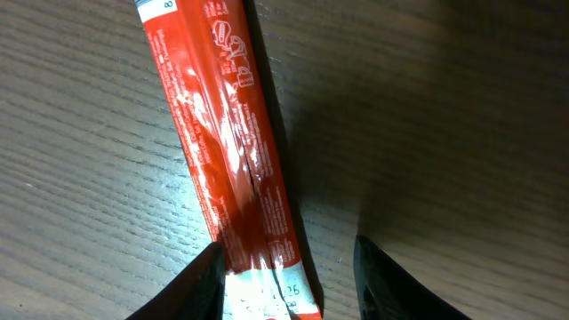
If I'm looking through this camera, how far away is the spot at (320, 49)? Tell me briefly.
About 8.6 centimetres.
Depth of the spot at (132, 251) from the viewer? Tell me briefly.
Estimated at 11.4 centimetres.
From the spot at (422, 53), how far is the spot at (485, 37)? Answer in a sentence.
The distance is about 1.7 centimetres.
